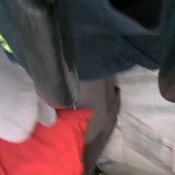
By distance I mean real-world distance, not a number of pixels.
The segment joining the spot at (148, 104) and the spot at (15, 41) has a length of 1172 mm.
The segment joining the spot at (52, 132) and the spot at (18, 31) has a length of 743 mm.
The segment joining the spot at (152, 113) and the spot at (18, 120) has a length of 726 mm.
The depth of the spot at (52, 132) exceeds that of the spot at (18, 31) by 723 mm.
